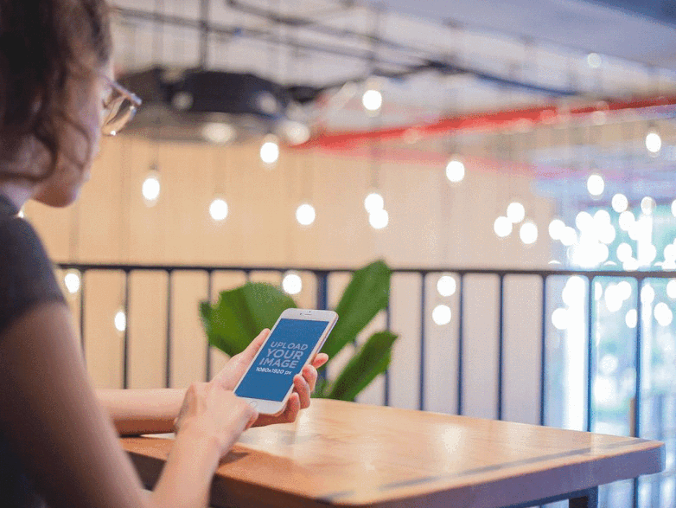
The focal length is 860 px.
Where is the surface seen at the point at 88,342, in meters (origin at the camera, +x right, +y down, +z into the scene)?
(-2.44, 0.86, 8.37)

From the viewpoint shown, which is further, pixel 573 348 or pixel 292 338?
pixel 573 348

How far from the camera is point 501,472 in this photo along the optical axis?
1.03 meters

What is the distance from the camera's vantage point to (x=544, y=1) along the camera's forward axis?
15.4 feet

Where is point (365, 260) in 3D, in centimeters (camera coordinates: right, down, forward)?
(33, 7, 1046)

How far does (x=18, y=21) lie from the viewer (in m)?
0.84

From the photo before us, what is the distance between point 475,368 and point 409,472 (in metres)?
10.8

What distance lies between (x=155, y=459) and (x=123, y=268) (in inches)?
59.4

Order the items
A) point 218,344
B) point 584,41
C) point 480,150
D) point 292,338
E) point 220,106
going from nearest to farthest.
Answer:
point 292,338, point 218,344, point 220,106, point 584,41, point 480,150

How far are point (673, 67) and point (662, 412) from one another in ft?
15.7

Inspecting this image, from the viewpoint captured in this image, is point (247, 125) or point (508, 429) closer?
point (508, 429)

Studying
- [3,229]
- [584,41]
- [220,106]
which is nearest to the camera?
[3,229]

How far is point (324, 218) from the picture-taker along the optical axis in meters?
10.0

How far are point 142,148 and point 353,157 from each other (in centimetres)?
267

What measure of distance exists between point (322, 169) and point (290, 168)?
1.49ft

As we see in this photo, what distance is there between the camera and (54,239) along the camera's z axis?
8.11 meters

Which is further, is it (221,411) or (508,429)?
(508,429)

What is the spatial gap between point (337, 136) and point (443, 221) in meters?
2.50

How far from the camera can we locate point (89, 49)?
2.96ft

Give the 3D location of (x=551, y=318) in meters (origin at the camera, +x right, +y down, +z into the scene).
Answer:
(3.11, 0.93, 12.43)

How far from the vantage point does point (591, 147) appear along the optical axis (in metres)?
10.5

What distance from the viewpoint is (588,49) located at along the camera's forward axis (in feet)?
19.0

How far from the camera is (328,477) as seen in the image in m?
1.00
